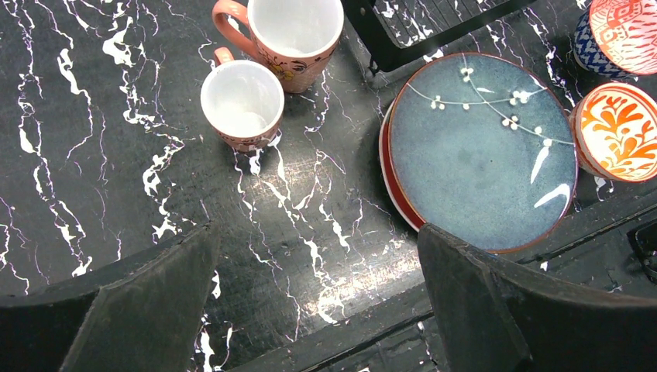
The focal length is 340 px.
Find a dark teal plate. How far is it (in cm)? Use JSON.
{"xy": [482, 147], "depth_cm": 36.0}
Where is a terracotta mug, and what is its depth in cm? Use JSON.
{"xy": [242, 98], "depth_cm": 29.7}
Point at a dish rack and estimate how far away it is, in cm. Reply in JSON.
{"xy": [404, 27], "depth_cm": 41.5}
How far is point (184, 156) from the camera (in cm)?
35.1
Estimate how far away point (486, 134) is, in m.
0.36
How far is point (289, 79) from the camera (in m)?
0.32
